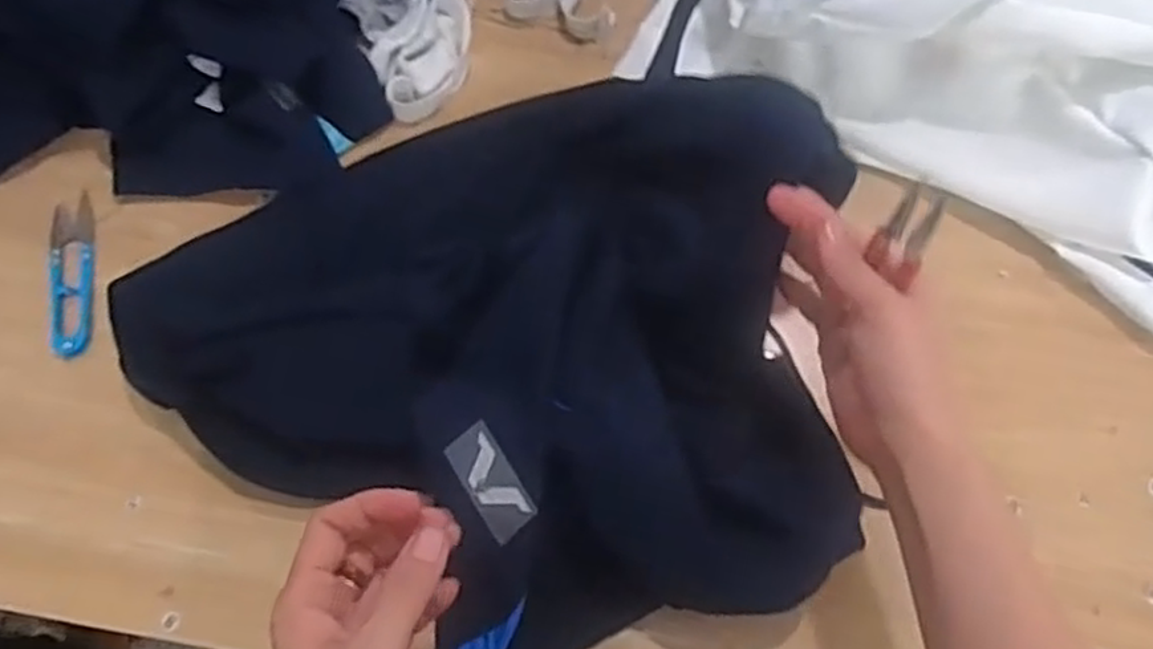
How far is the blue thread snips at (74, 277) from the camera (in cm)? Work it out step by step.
Edge pixels: (71, 203), (71, 360)
True size ≈ 10.4 cm
Size in the image = 360 − 203 = 157 px
Focal length ≈ 890 px
Distance = focal length × true size ÷ size in the image = 890 × 10.4 ÷ 157 = 59.0 cm
